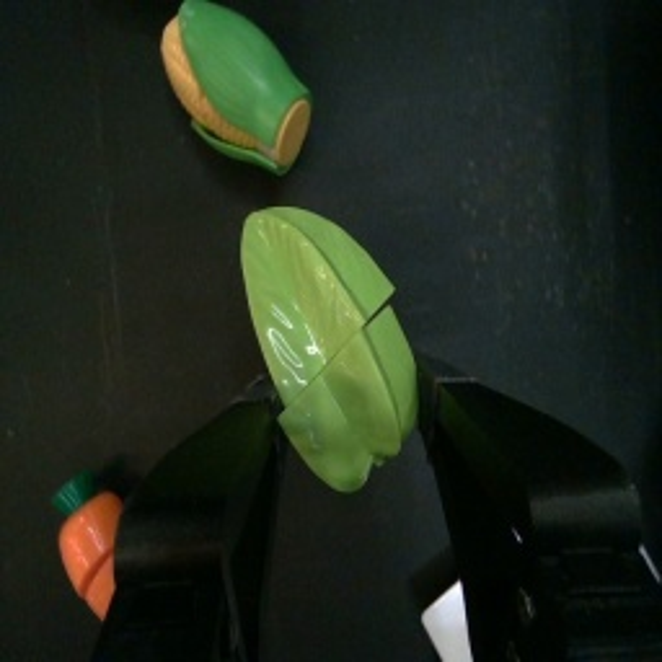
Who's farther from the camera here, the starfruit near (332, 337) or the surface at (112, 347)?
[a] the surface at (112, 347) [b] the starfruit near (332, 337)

a

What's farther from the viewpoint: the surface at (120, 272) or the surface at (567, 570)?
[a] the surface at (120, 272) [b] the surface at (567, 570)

a

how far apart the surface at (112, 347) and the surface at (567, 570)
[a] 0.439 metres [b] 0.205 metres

b

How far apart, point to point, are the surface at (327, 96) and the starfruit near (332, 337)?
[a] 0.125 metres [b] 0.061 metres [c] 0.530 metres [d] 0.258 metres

a

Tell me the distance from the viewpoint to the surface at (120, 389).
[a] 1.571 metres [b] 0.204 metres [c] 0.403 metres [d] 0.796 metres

b

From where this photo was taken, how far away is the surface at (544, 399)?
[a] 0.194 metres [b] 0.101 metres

a

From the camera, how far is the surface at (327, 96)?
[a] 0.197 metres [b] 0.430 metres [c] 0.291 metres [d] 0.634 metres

a

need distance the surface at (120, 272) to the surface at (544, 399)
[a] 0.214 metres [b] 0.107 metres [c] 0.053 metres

a

